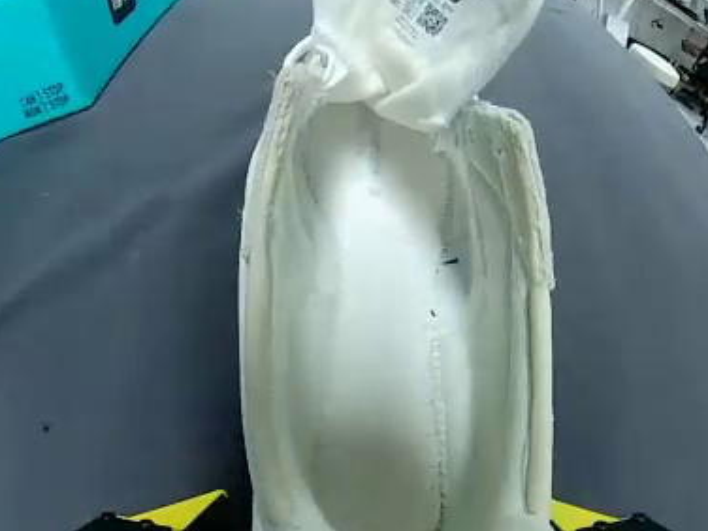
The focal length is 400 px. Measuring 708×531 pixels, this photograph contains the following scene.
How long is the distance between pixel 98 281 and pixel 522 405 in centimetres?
20.2

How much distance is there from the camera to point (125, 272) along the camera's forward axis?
7.25 inches

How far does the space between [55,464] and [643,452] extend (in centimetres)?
29.7

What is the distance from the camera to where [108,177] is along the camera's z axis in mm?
219

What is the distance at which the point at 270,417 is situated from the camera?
0.069 metres

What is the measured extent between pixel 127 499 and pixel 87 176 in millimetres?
203

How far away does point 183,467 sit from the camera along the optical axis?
138 millimetres

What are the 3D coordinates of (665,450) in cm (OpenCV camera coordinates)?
(17.2, 9.2, 15.1)

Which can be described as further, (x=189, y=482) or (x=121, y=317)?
(x=121, y=317)

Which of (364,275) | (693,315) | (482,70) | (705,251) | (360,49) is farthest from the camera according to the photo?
(705,251)

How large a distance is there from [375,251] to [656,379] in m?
0.175

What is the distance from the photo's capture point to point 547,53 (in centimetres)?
36.5

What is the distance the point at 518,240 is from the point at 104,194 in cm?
23.2

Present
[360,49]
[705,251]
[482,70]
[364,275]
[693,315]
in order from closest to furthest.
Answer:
[482,70]
[360,49]
[364,275]
[693,315]
[705,251]

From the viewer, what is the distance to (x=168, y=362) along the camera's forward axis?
0.161 m

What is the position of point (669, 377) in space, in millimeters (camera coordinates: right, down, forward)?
(186, 56, 174)

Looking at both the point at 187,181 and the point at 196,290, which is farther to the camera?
the point at 187,181

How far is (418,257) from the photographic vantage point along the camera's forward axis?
16.8 cm

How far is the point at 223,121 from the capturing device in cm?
24.7

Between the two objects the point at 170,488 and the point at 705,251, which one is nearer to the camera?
the point at 170,488

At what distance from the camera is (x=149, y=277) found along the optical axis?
183 millimetres

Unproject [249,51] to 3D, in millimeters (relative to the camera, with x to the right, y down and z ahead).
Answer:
(-90, -190, 303)

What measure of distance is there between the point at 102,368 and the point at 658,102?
0.605m
